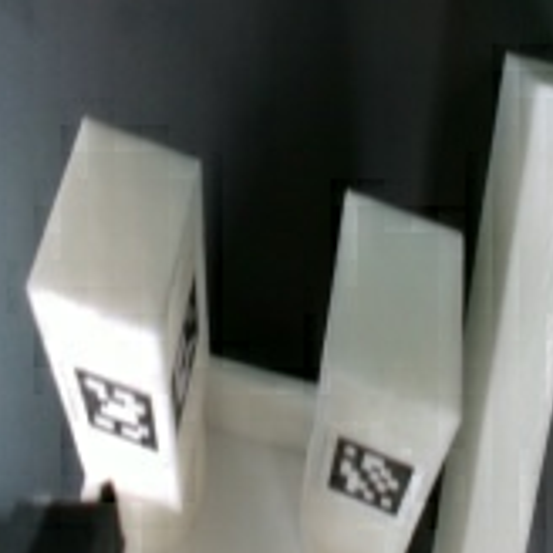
Input: I want to know how far point (409, 301) is from the camera.
Output: Approx. 12.4 cm
Input: I want to know how far point (109, 342) is from the camera.
Output: Approx. 12.5 cm
Input: I want to know how far point (531, 504) is from the camera.
Output: Approx. 17.2 cm
